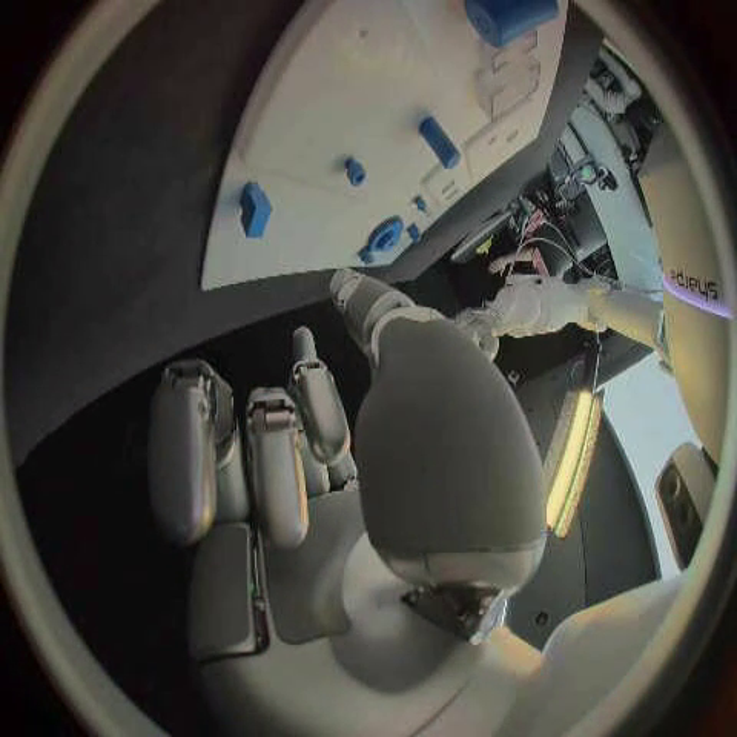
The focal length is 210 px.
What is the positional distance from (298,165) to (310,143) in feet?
0.046

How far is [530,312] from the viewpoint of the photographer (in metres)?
0.337

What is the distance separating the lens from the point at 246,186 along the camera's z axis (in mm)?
105

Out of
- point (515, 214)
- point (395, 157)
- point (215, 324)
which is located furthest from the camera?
point (515, 214)

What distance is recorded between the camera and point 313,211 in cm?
16.8

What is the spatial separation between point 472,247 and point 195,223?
1.915 metres

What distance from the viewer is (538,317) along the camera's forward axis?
333mm

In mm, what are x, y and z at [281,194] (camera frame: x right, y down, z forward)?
(-61, -104, 129)

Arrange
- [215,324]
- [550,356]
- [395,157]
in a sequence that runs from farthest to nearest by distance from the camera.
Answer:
[550,356]
[215,324]
[395,157]

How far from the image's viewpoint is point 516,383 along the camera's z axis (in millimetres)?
2152

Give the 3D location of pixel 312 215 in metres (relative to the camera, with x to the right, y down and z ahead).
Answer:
(-0.047, -0.114, 0.172)

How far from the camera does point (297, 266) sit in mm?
234

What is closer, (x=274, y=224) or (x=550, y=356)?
(x=274, y=224)

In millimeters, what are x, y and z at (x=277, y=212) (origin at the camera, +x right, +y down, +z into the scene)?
(-70, -101, 143)

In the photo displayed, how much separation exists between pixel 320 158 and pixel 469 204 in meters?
0.407

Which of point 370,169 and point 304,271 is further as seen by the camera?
point 304,271

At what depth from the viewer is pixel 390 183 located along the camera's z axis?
7.52 inches

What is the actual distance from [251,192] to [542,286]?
0.519m

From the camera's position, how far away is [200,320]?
0.190m

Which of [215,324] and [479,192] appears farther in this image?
[479,192]

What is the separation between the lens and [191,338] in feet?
0.660

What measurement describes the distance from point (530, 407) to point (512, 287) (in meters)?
2.151

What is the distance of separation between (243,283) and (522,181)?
2.202ft
